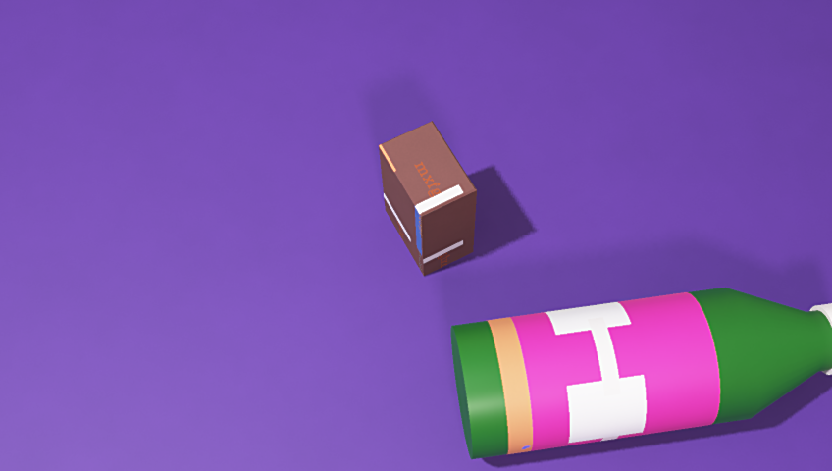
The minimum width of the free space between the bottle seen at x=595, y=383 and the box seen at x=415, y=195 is 4 centimetres.
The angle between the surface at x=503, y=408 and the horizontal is 36°.
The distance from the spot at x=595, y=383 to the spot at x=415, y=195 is 11 centimetres.
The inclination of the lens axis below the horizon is 63°.
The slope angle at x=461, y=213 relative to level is 90°.
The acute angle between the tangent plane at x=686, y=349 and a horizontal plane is 11°.
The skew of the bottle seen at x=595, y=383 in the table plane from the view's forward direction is 85°.
